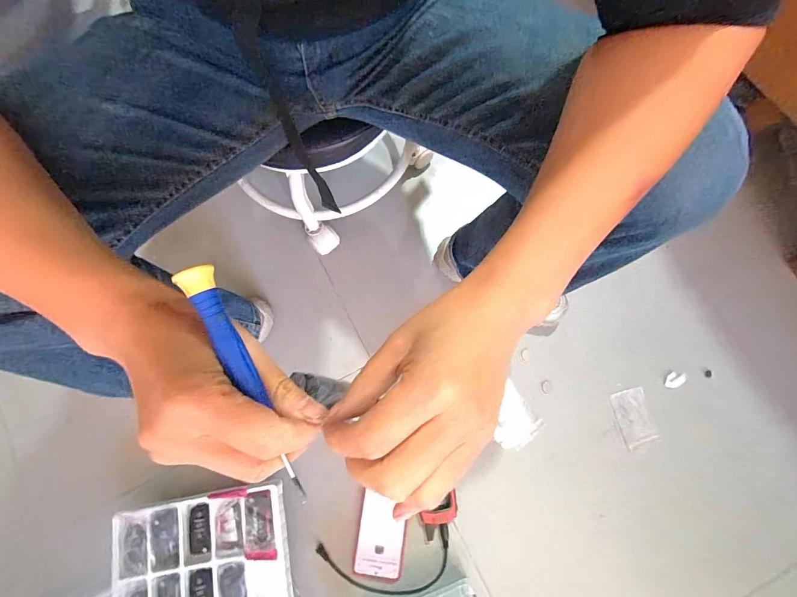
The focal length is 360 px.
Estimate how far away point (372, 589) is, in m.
0.560
